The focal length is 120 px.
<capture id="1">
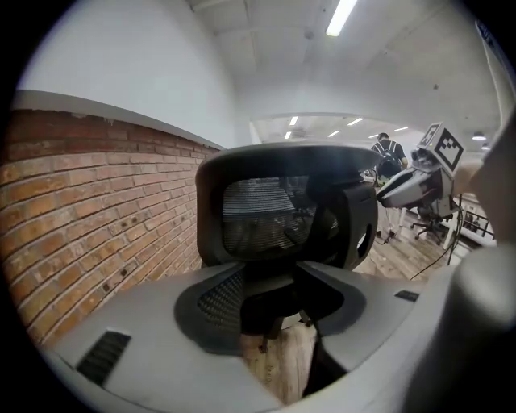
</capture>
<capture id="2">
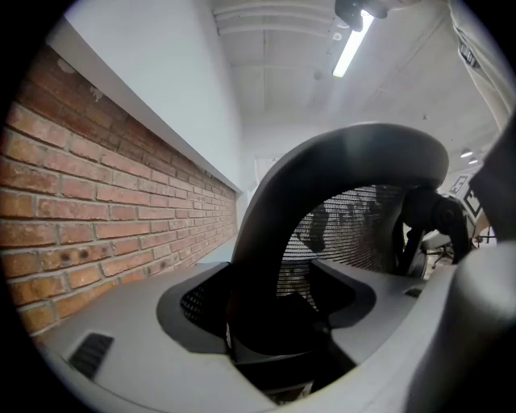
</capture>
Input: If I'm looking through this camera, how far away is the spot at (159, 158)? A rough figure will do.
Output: It's 46 cm away.
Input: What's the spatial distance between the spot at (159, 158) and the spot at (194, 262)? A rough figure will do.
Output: Around 64 cm, point to point.
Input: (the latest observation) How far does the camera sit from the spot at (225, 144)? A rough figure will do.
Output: I'd estimate 109 cm.
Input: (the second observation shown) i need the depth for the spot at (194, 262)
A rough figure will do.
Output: I'd estimate 67 cm.
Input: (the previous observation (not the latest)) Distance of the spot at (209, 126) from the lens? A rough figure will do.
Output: I'd estimate 94 cm.
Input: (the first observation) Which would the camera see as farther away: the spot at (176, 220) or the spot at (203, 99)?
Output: The spot at (203, 99) is further.
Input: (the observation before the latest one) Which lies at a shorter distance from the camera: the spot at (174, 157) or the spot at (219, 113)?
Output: It looks like the spot at (174, 157) is nearer.
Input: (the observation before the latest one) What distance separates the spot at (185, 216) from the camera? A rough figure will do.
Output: Somewhere near 77 cm.
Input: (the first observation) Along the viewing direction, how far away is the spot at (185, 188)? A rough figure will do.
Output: About 80 cm.
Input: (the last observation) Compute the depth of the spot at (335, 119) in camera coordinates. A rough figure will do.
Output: Approximately 208 cm.
